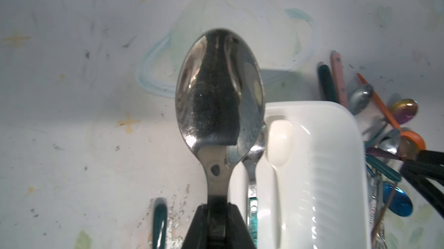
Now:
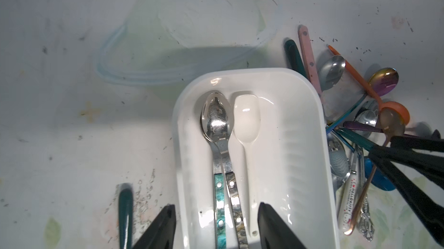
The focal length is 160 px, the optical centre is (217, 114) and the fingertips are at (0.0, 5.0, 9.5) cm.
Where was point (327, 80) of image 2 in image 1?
[357, 107]
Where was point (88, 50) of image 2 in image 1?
[131, 59]
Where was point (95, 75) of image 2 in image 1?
[136, 85]
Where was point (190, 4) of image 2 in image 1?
[233, 20]
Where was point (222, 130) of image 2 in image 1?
[257, 154]
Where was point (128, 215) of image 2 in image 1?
[162, 231]
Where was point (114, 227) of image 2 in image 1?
[146, 242]
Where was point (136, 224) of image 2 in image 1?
[167, 240]
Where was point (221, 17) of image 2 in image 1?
[261, 37]
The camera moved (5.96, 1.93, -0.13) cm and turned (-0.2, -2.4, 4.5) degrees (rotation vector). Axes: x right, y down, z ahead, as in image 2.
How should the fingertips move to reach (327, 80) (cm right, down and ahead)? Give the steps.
Same point in image 1: (357, 107)
Lens distortion: small
Without the rotation = (357, 107) rotated by (0.2, 2.4, -4.5) degrees = (368, 94)
Shift in x = 368 - 327 = 41 px
Pixels from centre = 368 - 217 = 151 px
Depth = (focal length * move right - pixels from centre * move ahead) / shift = (160 * 5.96 - 151 * (-0.13)) / 41 = (953.6 - (-19.63)) / 41 = 973.23 / 41 = 23.7 cm
Right of the camera ~ 16.3 cm
Down from the camera ~ -4.9 cm
From the fingertips = (right, down, depth) - fingertips = (16.3, -4.9, 23.7) - (0.0, 5.0, 9.5) = (16.3, -9.9, 14.2) cm
Would the fingertips close on that exact spot? no
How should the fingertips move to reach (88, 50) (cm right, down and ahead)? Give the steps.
Same point in image 1: (131, 59)
Lens distortion: small
Without the rotation = (131, 59) rotated by (0.2, 2.4, -4.5) degrees = (135, 66)
Shift in x = 135 - 88 = 47 px
Pixels from centre = 135 - 217 = -82 px
Depth = (focal length * move right - pixels from centre * move ahead) / shift = (160 * 5.96 - (-82) * (-0.13)) / 47 = (953.6 - 10.66) / 47 = 942.94 / 47 = 20.1 cm
Right of the camera ~ -16.2 cm
Down from the camera ~ -7.6 cm
From the fingertips = (right, down, depth) - fingertips = (-16.2, -7.6, 20.1) - (0.0, 5.0, 9.5) = (-16.2, -12.6, 10.6) cm
Would the fingertips close on that exact spot? no
